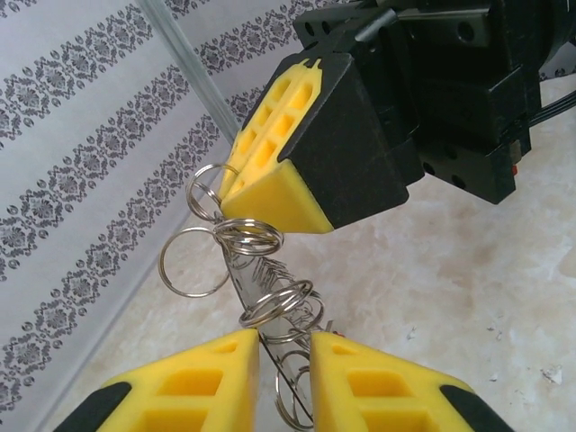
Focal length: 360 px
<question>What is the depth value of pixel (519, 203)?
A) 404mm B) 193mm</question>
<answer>A)</answer>
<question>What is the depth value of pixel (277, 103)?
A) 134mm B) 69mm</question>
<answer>A)</answer>
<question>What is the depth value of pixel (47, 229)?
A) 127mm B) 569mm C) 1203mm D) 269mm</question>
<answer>B)</answer>
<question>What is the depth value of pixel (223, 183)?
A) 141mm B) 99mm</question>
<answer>A)</answer>
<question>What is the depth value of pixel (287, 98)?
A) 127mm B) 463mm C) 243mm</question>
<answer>A)</answer>
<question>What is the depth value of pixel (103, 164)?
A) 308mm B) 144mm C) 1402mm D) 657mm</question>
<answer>D)</answer>
